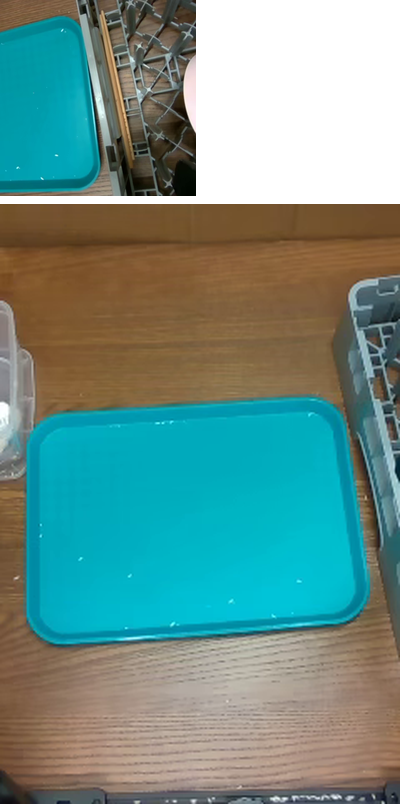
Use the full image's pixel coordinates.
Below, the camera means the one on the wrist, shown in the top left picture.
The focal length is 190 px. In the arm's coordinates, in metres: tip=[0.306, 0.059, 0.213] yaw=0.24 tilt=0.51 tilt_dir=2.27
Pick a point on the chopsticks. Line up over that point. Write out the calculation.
Chopsticks: at (116, 97)
Spot straight below the gripper: (111, 136)
Error right in the image ≈ -0.001 m
Error up in the image ≈ 0.048 m
Image right, in the arm's axes = (cos(yaw), sin(yaw)) = (cos(0.24), sin(0.24)) = (0.971, 0.238)
Image up, in the arm's axes = (-sin(yaw), cos(yaw)) = (-0.238, 0.971)
Move = error right × image right + error up × image up = -0.001 × (0.971, 0.238) + 0.048 × (-0.238, 0.971) = (-0.012, 0.046) m
Goal = tip + move = (0.306, 0.059) + (-0.012, 0.046) = (0.294, 0.105) m
Distance to move = √((-0.012)² + 0.046²) = 0.048 m
Lined up before moving (within 0.02 m)? 0.048 ≥ 0.02, so no
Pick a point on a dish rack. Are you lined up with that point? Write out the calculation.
Dish rack: at (156, 86)
Spot straight below the gripper: (111, 136)
Error right in the image ≈ 0.060 m
Error up in the image ≈ 0.067 m
Image right, in the arm's axes = (cos(yaw), sin(yaw)) = (cos(0.24), sin(0.24)) = (0.971, 0.238)
Image up, in the arm's axes = (-sin(yaw), cos(yaw)) = (-0.238, 0.971)
Move = error right × image right + error up × image up = 0.060 × (0.971, 0.238) + 0.067 × (-0.238, 0.971) = (0.042, 0.079) m
Goal = tip + move = (0.306, 0.059) + (0.042, 0.079) = (0.348, 0.138) m
Distance to move = √(0.042² + 0.079²) = 0.089 m
Lined up (within 0.02 m)? 0.089 ≥ 0.02, so no
